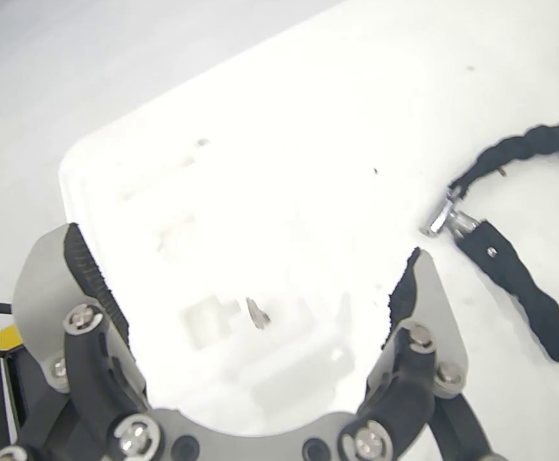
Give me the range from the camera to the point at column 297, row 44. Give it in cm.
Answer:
Its depth is about 41.0 centimeters.
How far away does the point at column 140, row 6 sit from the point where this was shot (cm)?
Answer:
The camera is 147.6 centimeters from the point at column 140, row 6.
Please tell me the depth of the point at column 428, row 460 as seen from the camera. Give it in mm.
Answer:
I'd estimate 249 millimeters.
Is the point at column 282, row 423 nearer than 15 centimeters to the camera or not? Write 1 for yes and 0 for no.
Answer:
0
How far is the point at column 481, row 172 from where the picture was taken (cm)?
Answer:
29.9 centimeters or so.
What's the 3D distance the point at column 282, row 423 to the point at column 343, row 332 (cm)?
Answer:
That's roughly 9.9 centimeters.
